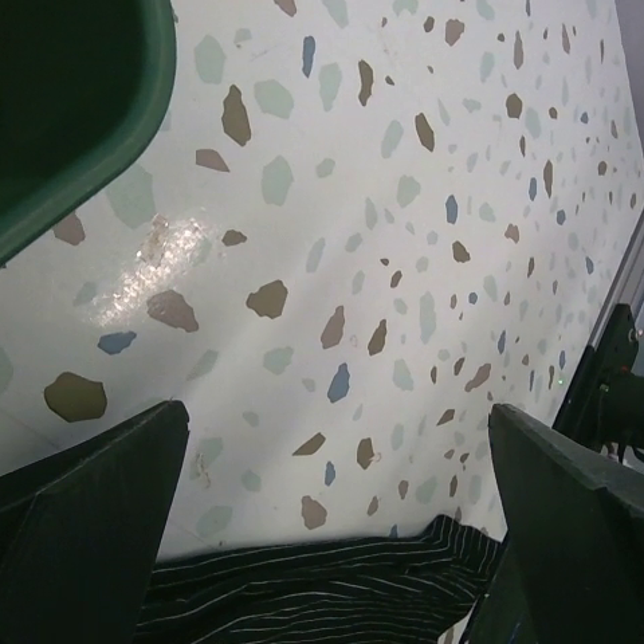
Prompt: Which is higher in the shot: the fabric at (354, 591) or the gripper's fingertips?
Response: the gripper's fingertips

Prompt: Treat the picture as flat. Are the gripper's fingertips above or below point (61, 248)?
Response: below

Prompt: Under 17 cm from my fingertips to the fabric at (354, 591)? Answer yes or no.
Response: yes

